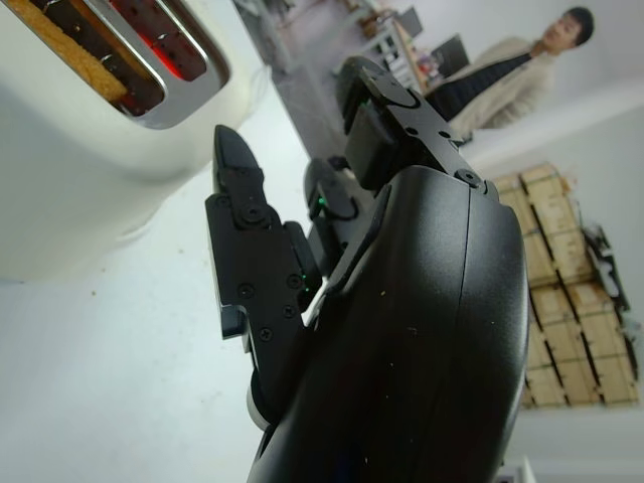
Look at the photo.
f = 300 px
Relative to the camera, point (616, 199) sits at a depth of 2940 millimeters.
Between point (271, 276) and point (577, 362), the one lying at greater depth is point (577, 362).
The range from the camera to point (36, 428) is 179 millimeters.
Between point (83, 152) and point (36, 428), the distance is 189 millimeters.
